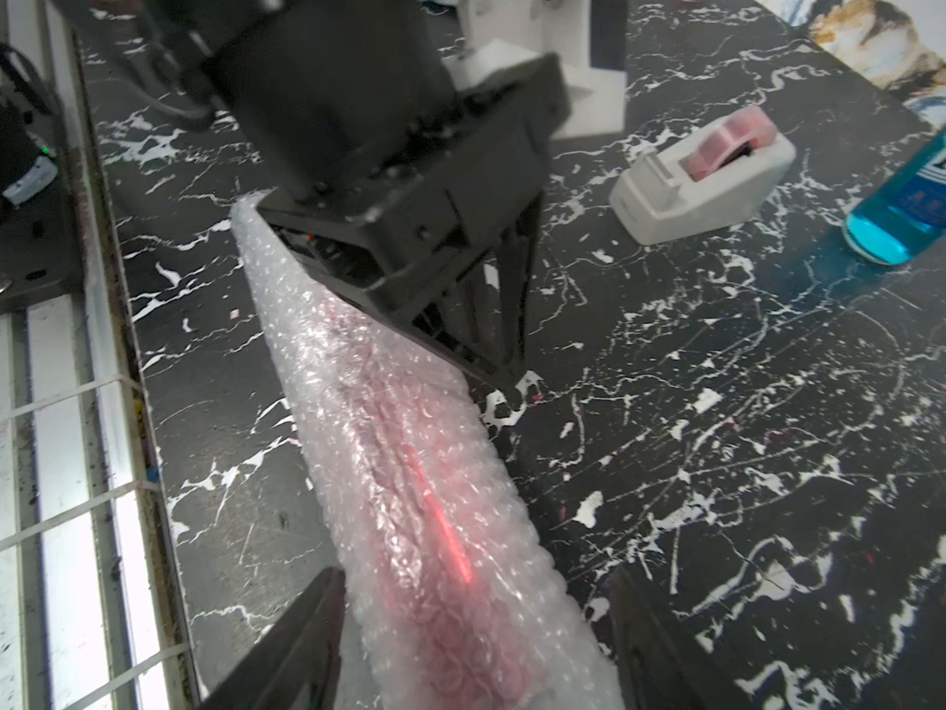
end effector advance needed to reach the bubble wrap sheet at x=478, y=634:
2.6 cm
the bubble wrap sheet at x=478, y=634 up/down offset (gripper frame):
down: 6.2 cm
